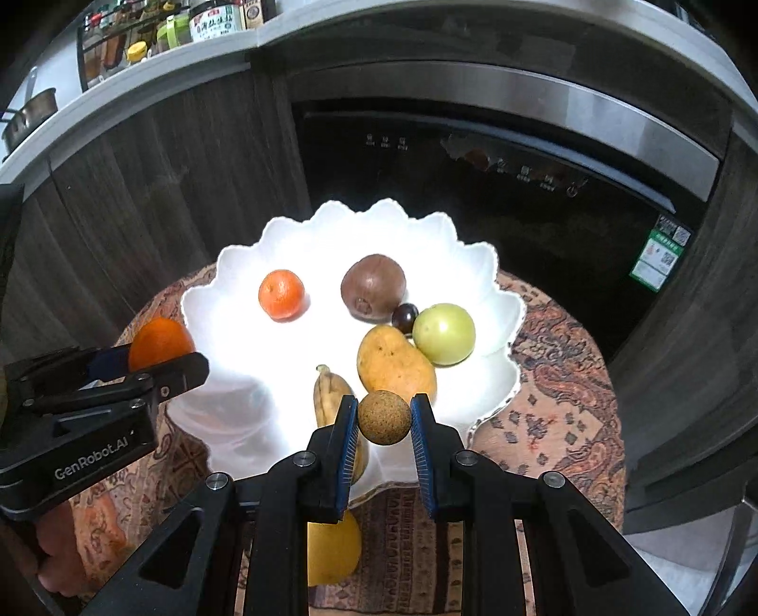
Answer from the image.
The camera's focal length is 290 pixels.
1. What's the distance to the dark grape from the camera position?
about 24.0 cm
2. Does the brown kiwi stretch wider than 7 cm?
no
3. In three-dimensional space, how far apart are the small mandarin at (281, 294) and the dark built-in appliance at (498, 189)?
about 26.4 cm
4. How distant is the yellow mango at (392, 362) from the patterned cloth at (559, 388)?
about 15.0 cm
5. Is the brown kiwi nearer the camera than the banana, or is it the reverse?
the banana
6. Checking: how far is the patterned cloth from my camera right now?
about 21.6 cm
